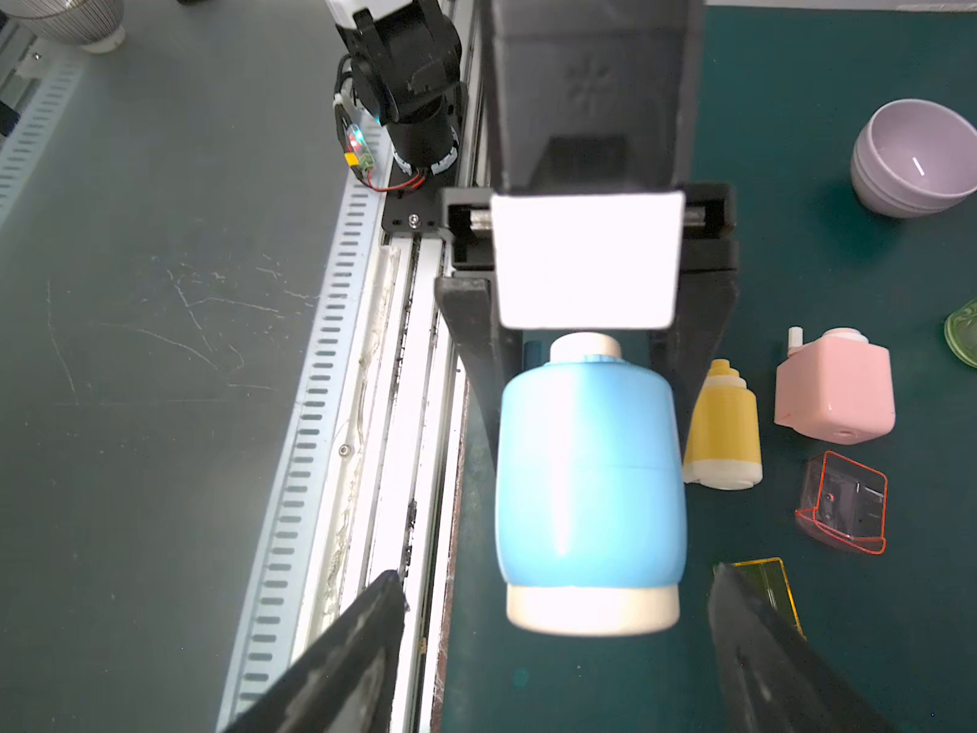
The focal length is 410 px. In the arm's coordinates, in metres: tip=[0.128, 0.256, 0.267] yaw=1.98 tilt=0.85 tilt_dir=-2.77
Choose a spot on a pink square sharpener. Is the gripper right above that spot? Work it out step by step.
Pink square sharpener: pixel (833, 386)
Going straight down, the gripper lands at: (551, 588)
Gap right in the picture ≈ 0.217 m
Gap up in the picture ≈ 0.112 m
Picture right, in the arm's axes = (cos(yaw), sin(yaw)) = (cos(1.98), sin(1.98)) = (-0.398, 0.917)
Picture up, in the arm's axes = (-sin(yaw), cos(yaw)) = (-0.917, -0.398)
Move = gap right × picture right + gap up × picture up = 0.217 × (-0.398, 0.917) + 0.112 × (-0.917, -0.398) = (-0.189, 0.154) m
New position = tip + move = (0.128, 0.256) + (-0.189, 0.154) = (-0.061, 0.410) m
Distance to move = √((-0.189)² + 0.154²) = 0.244 m
Lined up (within 0.02 m)? 0.244 ≥ 0.02, so no
